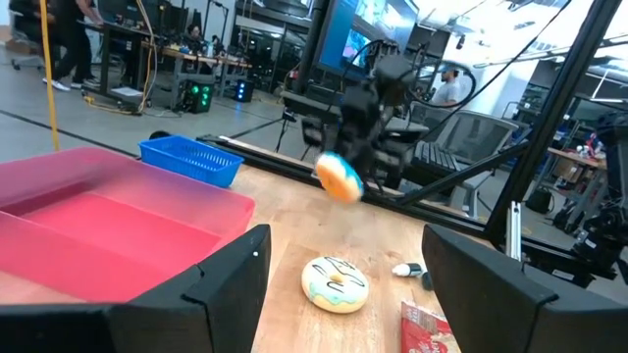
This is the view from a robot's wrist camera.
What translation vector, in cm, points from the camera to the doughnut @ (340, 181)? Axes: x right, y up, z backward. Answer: [3.5, -0.2, -46.4]
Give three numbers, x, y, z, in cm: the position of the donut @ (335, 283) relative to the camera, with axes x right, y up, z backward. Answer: [2.1, -12.0, -36.9]
